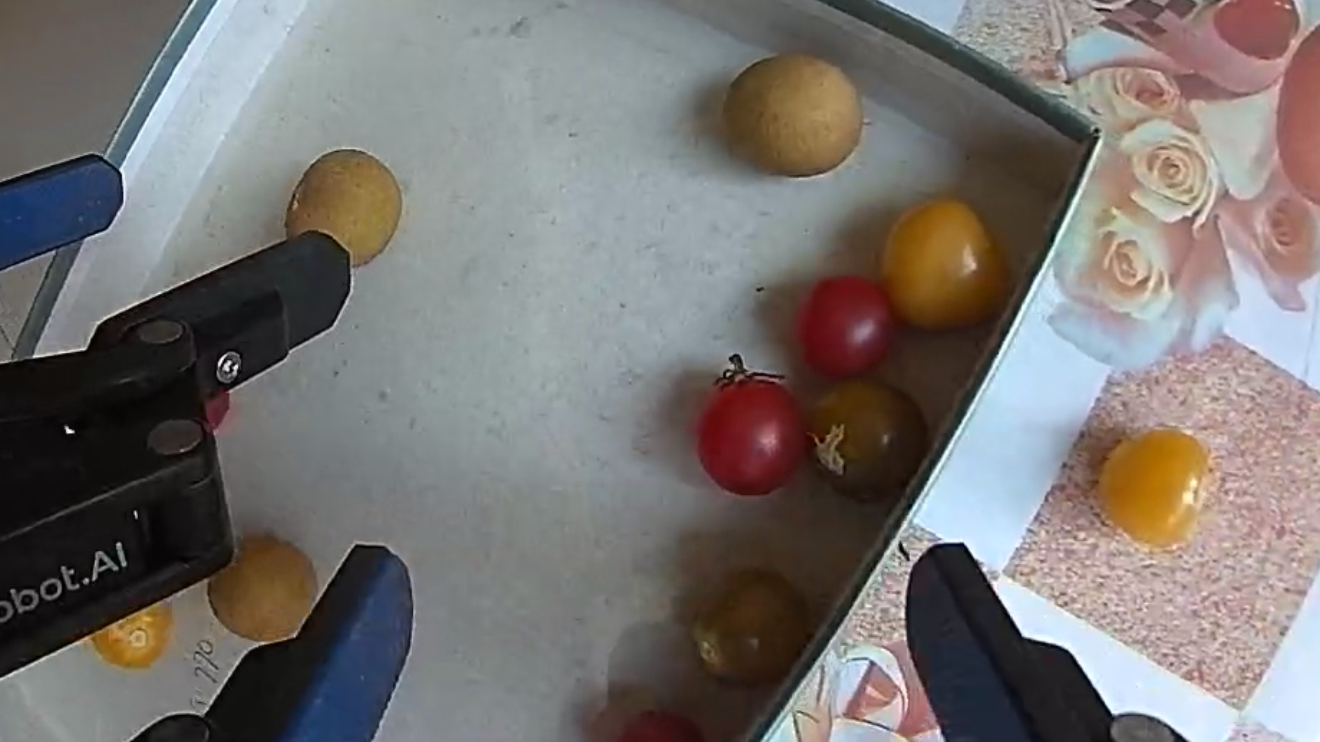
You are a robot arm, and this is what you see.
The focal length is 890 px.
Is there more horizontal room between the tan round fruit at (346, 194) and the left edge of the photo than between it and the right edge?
no
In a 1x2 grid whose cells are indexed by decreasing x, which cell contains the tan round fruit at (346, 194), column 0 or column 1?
column 1
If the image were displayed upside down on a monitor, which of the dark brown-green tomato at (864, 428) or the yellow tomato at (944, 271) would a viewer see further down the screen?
the yellow tomato
